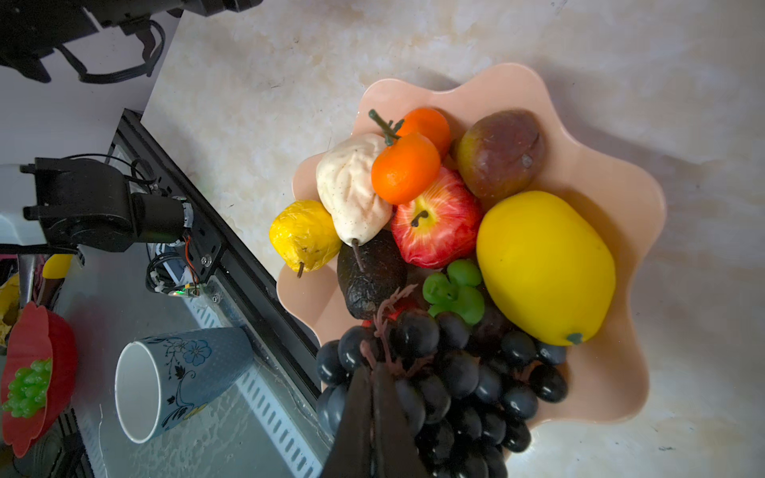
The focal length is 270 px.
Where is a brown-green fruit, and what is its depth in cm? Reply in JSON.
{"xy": [500, 148], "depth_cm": 15.4}
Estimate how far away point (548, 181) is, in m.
0.18
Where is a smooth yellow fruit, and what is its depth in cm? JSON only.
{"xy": [546, 261], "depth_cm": 12.2}
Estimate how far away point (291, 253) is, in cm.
19.0
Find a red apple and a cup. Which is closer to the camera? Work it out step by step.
Red apple: pixel (434, 226), depth: about 17.4 cm
Cup: pixel (176, 371), depth: about 23.9 cm
Depths: 17.4 < 23.9
Closer to the camera: red apple
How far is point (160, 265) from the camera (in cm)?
43.0
